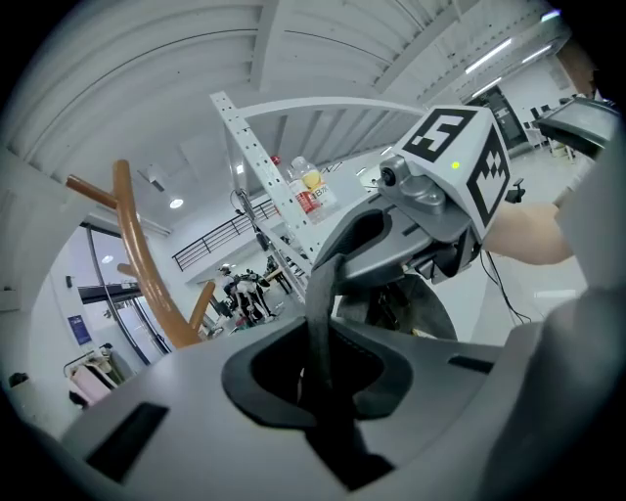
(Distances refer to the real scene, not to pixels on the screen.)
The distance from pixel x=226, y=250 to pixel x=193, y=248 is 136.6 centimeters.
Relative to the camera, pixel x=226, y=250 is deeper than pixel x=305, y=323 by 509.5 centimeters.
When pixel x=270, y=244 and pixel x=244, y=288 are compared by distance to the camera, the closer is pixel x=270, y=244.
Of pixel x=302, y=224 and pixel x=193, y=248, the shallower in depth is pixel x=302, y=224.
